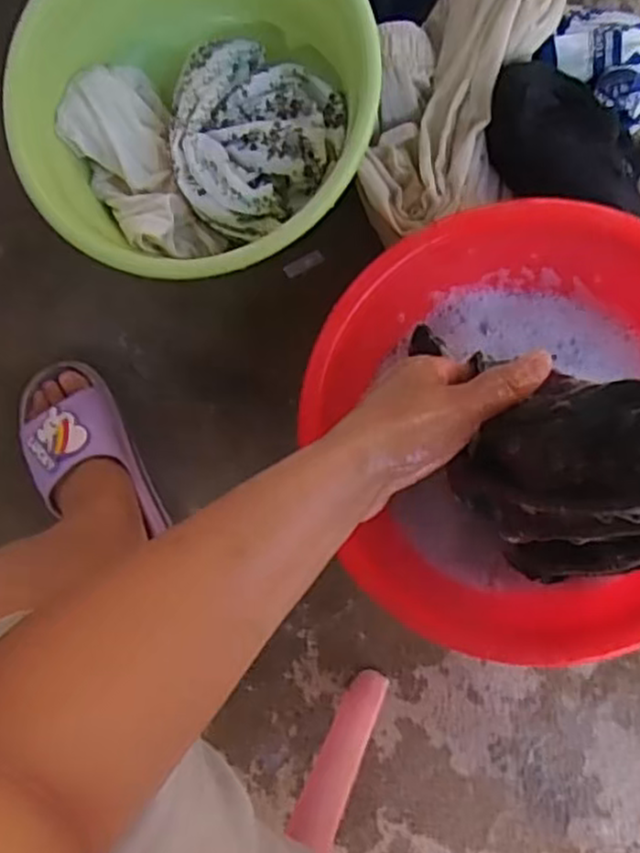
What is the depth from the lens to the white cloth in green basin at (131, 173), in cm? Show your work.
Edges: (83, 71), (191, 258)
True size across the view ≈ 21.4 cm
Apparent size = √((191 − 83)² + (258 − 71)²) = 216 px
Focal length ≈ 730 px
Distance = focal length × true size ÷ apparent size = 730 × 21.4 ÷ 216 = 72.3 cm
